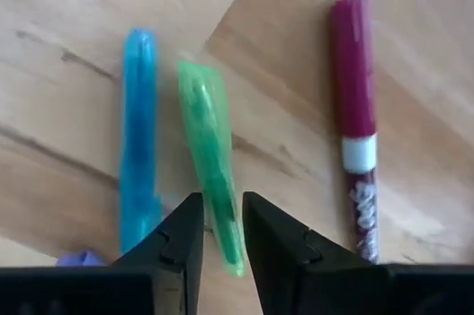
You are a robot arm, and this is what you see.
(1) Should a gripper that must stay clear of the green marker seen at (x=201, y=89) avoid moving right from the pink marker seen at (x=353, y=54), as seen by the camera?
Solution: no
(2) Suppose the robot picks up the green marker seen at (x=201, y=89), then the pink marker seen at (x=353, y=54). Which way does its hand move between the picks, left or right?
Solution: right
